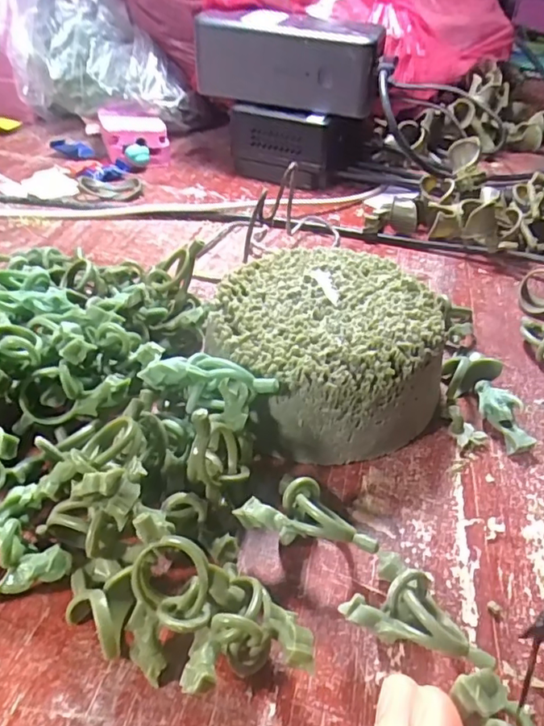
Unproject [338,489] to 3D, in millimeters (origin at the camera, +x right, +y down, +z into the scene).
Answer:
(27, 52, 217)

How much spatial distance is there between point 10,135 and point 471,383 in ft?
1.42

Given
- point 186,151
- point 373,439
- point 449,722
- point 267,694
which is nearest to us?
point 449,722

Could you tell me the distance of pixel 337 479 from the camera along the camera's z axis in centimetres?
22.1

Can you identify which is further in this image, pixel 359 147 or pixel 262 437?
pixel 359 147

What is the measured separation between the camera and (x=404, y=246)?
1.211 feet

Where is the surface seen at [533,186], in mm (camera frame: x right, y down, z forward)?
(178, -119, 375)

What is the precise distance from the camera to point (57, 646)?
0.548 feet

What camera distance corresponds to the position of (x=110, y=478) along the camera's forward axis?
17.1cm

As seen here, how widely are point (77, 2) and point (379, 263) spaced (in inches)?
15.29

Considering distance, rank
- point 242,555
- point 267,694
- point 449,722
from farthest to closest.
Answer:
point 242,555, point 267,694, point 449,722

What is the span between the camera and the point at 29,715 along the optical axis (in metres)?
0.15

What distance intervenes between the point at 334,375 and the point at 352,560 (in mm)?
69

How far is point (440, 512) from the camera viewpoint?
208 millimetres

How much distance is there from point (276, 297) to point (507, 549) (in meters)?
0.14

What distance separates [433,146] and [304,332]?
33.0cm

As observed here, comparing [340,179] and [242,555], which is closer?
[242,555]

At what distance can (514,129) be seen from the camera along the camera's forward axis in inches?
19.91

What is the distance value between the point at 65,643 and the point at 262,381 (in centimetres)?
10.9

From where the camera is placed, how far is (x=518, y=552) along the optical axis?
0.20 metres

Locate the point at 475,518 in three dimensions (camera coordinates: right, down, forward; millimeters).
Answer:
(80, 61, 206)

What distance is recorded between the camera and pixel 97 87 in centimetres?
46.4

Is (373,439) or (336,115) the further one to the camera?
(336,115)
